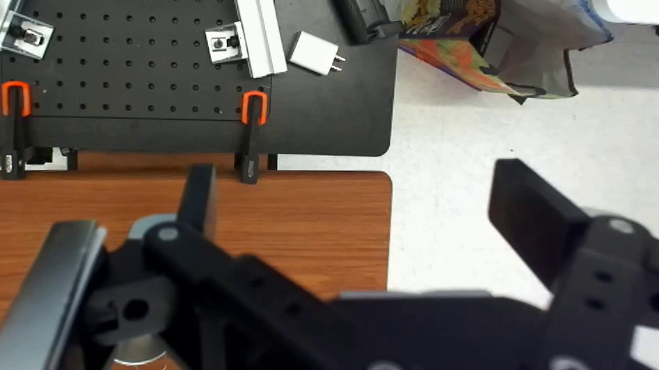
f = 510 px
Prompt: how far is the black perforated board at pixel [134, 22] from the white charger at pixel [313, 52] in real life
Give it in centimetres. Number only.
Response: 20.7

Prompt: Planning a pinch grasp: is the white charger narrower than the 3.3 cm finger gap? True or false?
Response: False

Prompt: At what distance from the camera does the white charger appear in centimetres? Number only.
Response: 59.3

